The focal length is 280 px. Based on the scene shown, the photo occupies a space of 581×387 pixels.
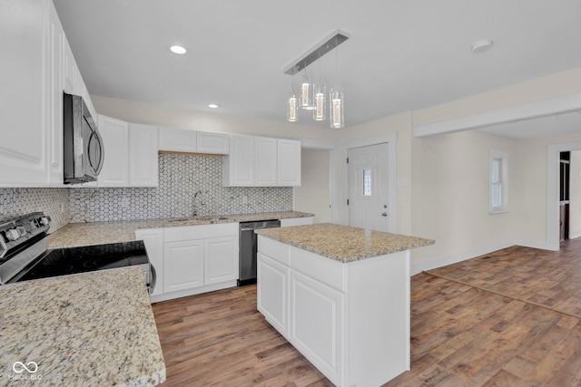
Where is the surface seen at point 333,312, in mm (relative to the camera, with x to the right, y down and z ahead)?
(272, 751, 1741)

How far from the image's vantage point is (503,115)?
3031mm

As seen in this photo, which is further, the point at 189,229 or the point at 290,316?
the point at 189,229

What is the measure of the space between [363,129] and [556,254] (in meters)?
4.40

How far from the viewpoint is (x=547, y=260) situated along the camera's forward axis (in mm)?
4789

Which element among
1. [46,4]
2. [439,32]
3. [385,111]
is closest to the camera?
[46,4]

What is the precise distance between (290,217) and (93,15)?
9.53 ft

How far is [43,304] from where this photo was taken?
962 millimetres

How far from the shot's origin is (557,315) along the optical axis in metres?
2.78

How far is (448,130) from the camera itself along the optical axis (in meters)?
3.57

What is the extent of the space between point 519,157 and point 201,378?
23.7 feet

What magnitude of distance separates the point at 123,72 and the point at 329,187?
3.51m

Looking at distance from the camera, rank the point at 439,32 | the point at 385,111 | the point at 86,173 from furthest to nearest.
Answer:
the point at 385,111
the point at 439,32
the point at 86,173

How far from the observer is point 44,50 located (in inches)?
40.7

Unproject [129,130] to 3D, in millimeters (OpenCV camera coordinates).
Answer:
(-1842, -726, 3152)

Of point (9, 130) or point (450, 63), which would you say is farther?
point (450, 63)

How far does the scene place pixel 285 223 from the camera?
3.91 m

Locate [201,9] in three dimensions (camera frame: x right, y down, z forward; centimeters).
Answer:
(-56, -116, 173)

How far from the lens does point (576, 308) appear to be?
9.59 feet

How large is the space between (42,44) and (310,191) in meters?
4.63

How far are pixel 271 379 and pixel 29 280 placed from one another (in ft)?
4.97

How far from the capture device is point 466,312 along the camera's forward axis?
9.42 feet

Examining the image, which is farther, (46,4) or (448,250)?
(448,250)
